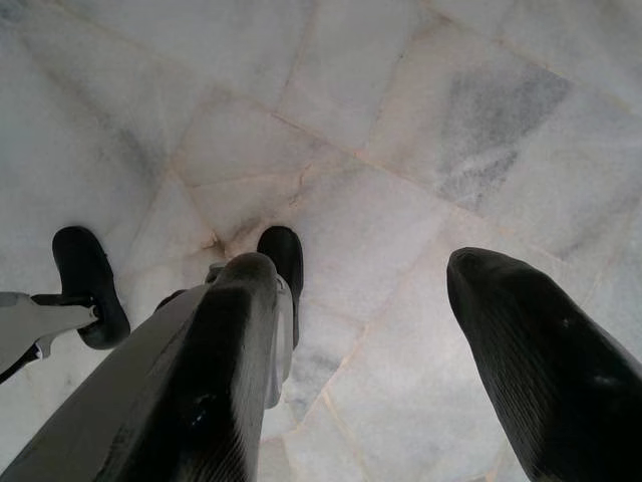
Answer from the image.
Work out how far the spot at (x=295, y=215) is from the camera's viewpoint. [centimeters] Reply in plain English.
The camera sees the spot at (x=295, y=215) at a depth of 63.0 cm.
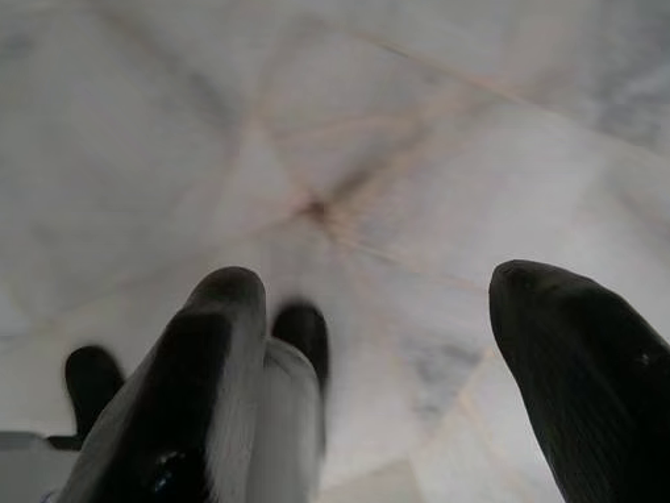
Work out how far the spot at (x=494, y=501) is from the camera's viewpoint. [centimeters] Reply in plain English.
The camera sees the spot at (x=494, y=501) at a depth of 62.8 cm.
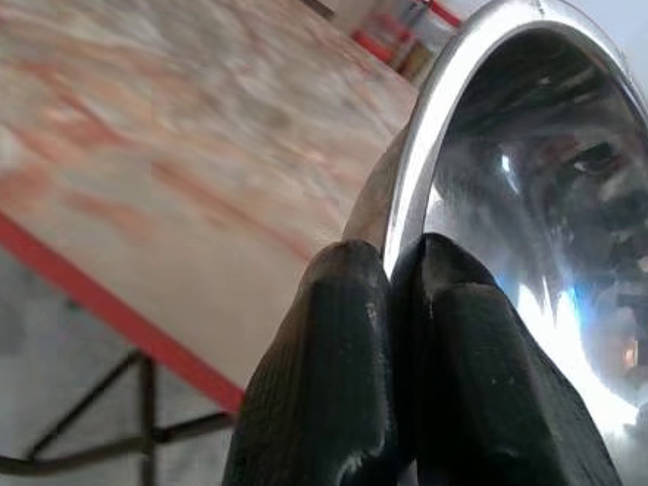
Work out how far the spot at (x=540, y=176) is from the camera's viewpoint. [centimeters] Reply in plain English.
The camera sees the spot at (x=540, y=176) at a depth of 18.6 cm.
